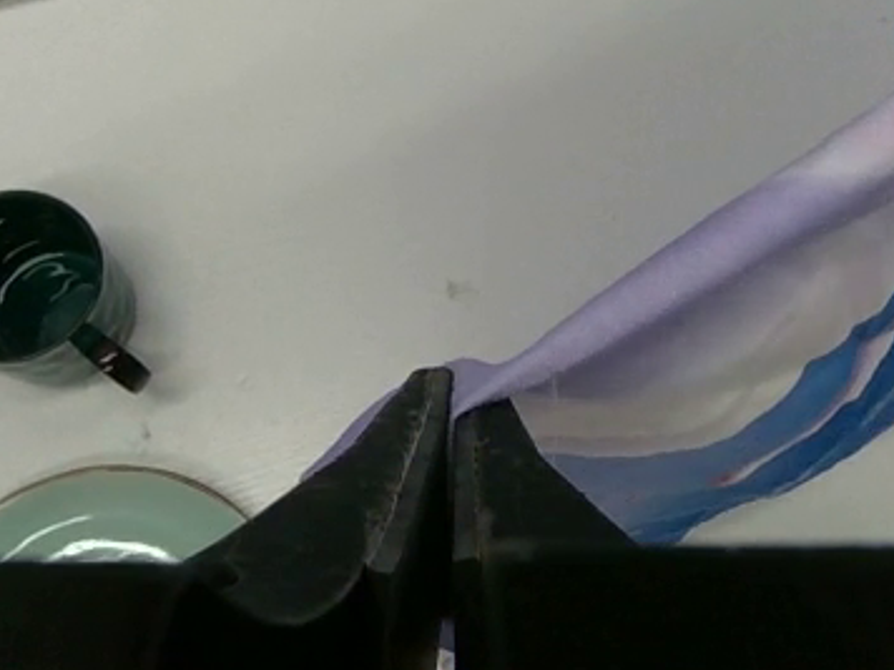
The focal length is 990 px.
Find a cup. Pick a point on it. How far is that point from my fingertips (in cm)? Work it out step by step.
Where the fingertips would meet: pixel (459, 388), depth ≈ 14.9 cm
Cup: pixel (21, 292), depth ≈ 54.0 cm
Forward = object depth - fingertip depth = 54.0 - 14.9 = 39.1 cm
Right of the fingertips ≈ -25.6 cm
Down from the fingertips ≈ -0.8 cm
Straight-line distance = sqrt(forward^2 + right^2 + down^2) = sqrt(39.1^2 + (-25.6)^2 + (-0.8)^2) = 46.7 cm
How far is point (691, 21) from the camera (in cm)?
65.8
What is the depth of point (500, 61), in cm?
63.6
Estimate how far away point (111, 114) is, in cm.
60.1
